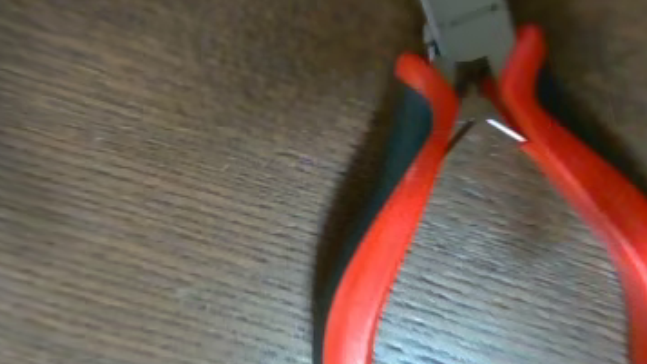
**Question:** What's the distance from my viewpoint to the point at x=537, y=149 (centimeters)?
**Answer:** 10.7 centimeters

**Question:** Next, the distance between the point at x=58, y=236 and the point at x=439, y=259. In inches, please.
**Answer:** 3.0 inches

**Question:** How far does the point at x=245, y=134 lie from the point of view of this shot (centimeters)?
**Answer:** 11.3 centimeters

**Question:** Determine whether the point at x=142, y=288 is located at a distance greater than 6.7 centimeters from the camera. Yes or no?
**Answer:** Yes

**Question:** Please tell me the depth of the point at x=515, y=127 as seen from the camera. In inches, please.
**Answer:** 4.2 inches

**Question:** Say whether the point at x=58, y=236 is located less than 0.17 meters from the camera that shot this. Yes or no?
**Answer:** Yes

